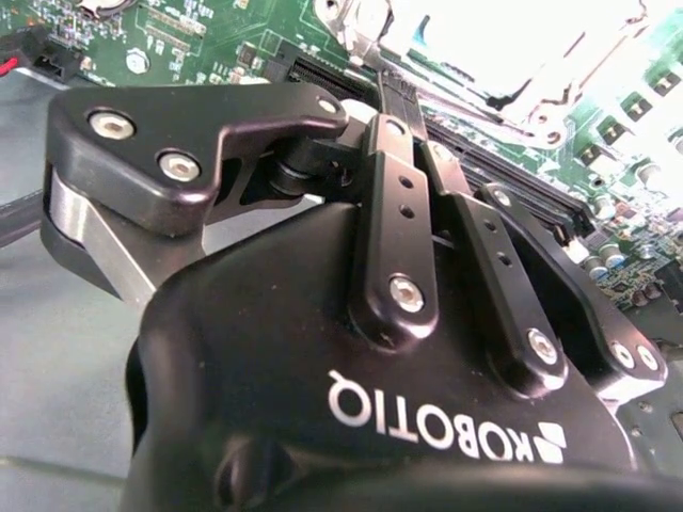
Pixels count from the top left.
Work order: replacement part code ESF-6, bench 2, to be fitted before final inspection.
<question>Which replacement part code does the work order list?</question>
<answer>The work order lists part code ESF-6.</answer>
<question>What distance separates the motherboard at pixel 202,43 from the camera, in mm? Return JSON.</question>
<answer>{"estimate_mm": 138}</answer>
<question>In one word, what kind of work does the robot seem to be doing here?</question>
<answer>Assembly</answer>
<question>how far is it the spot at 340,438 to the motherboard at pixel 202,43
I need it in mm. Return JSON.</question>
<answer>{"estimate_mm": 132}</answer>
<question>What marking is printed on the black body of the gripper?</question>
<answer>The white word ROBOTIQ, upside down</answer>
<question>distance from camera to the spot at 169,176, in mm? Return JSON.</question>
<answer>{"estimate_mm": 78}</answer>
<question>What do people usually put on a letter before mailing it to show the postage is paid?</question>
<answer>A postage stamp</answer>
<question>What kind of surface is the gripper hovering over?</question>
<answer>It is over a green circuit board, with a plain grey surface beside it.</answer>
